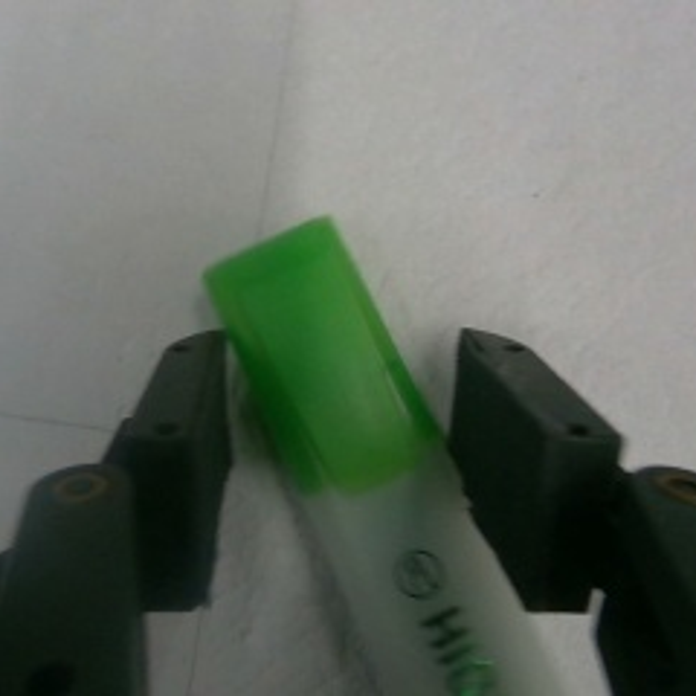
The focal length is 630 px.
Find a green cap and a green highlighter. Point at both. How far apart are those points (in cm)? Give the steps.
Green cap: at (334, 395), depth ≈ 8.9 cm
Green highlighter: at (442, 624), depth ≈ 9.6 cm
Offset in the image plane ≈ 3.9 cm
Depth offset = 9.6 − 8.9 = 0.7 cm
Straight-line distance = √(offset in the image plane² + depth offset²) = √(3.9² + 0.7²) = 4.0 cm
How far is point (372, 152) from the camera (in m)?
0.116
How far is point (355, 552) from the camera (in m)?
0.096
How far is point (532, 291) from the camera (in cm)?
11.3
